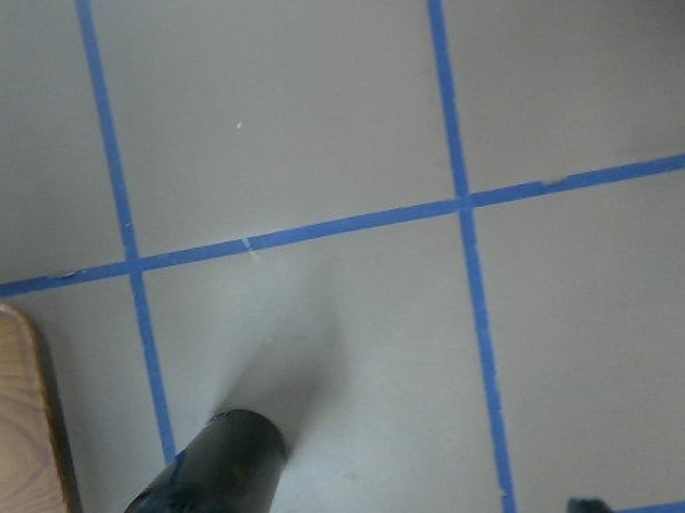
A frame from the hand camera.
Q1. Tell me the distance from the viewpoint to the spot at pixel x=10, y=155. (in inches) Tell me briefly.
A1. The camera is separated from the spot at pixel x=10, y=155 by 18.5in.

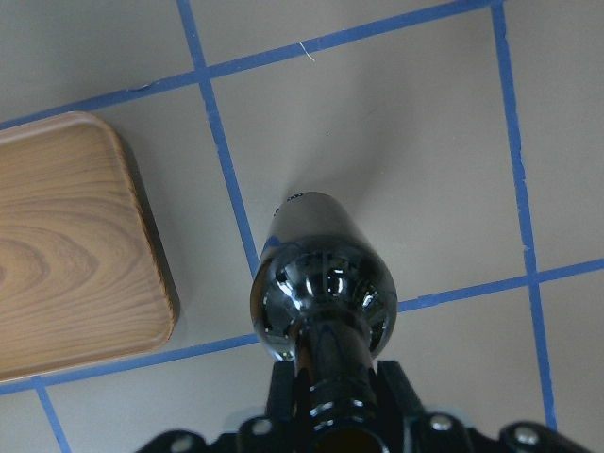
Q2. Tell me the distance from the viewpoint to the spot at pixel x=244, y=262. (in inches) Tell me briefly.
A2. The camera is separated from the spot at pixel x=244, y=262 by 15.6in.

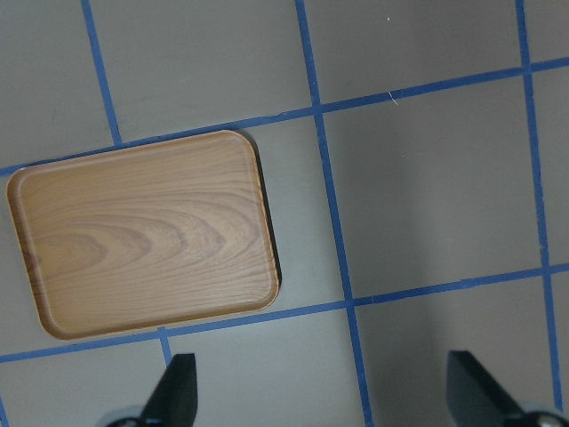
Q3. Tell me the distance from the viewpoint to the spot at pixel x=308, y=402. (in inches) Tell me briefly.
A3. The camera is separated from the spot at pixel x=308, y=402 by 21.0in.

